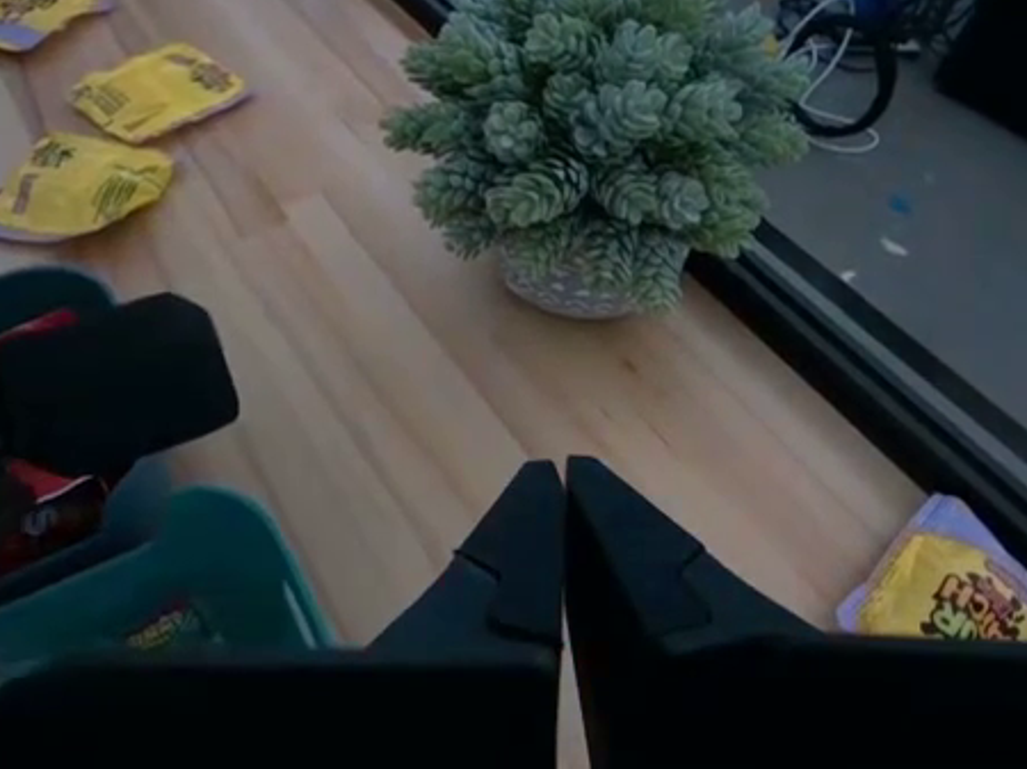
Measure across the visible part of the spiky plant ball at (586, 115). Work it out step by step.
True span ≈ 14.7 cm
Edges: (454, 1), (741, 248)
Span in the image = √((741 − 454)² + (248 − 1)²) = 379 px
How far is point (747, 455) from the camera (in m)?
0.305
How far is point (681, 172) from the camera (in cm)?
26.0
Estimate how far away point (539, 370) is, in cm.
32.5
